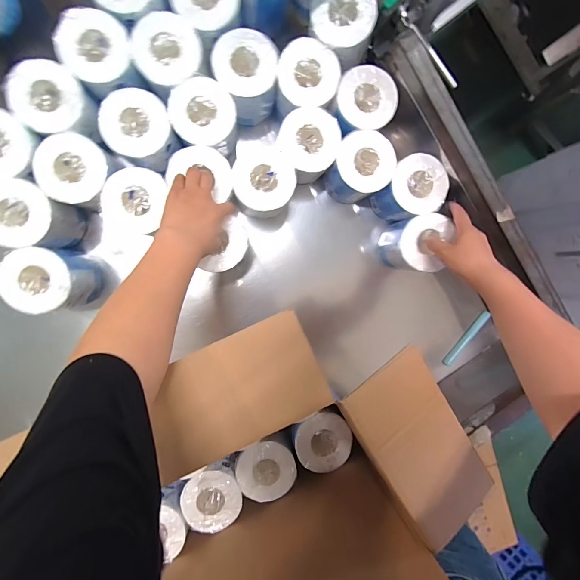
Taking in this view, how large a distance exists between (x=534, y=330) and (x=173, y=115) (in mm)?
546

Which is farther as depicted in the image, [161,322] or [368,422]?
[368,422]

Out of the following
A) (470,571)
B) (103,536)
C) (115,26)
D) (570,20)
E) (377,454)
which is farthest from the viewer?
(570,20)

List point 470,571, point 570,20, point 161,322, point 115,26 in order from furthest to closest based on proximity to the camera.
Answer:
1. point 570,20
2. point 115,26
3. point 470,571
4. point 161,322

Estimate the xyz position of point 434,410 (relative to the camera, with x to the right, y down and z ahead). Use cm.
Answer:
(15.3, 12.7, 34.4)

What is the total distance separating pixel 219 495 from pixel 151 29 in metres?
0.715

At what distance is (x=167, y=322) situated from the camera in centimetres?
30.2

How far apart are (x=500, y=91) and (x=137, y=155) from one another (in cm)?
178.9

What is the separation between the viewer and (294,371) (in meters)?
0.316

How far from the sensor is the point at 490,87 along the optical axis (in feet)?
5.144

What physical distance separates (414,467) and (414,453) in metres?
0.014

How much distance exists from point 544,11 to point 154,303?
7.036 feet

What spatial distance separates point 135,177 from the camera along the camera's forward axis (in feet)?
1.574

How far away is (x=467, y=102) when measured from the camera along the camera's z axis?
1.619 meters

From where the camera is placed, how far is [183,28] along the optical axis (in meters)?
0.473

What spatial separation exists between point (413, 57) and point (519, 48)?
1474mm

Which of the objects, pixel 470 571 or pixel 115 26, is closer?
pixel 470 571

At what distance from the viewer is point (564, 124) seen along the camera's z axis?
4.407 feet

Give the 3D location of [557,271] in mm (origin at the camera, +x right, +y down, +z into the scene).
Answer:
(1033, -71, 1259)

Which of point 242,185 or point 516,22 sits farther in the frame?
point 516,22

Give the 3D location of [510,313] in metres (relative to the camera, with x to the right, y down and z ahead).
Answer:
(0.257, 0.027, 0.379)

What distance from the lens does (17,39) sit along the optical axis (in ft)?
2.102

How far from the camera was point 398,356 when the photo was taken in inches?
13.50
